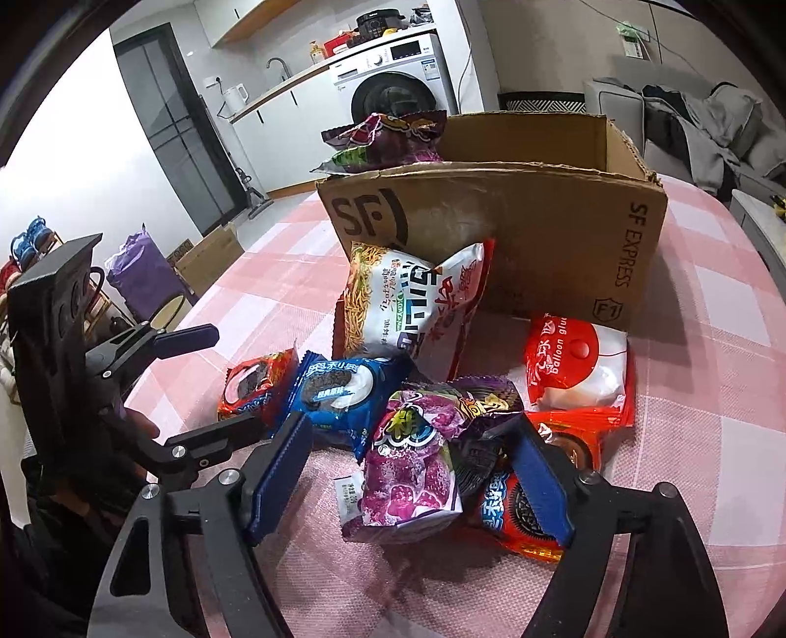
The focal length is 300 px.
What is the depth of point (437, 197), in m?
0.17
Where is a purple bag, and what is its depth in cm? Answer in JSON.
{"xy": [151, 280], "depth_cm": 109.2}
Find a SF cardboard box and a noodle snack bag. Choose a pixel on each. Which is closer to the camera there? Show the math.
SF cardboard box: at (571, 207), depth ~ 13.6 cm
Noodle snack bag: at (407, 304), depth ~ 18.3 cm
Compare the depths: 13.6 < 18.3
Closer to the camera: SF cardboard box
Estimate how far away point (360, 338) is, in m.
0.20
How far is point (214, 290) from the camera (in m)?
0.42
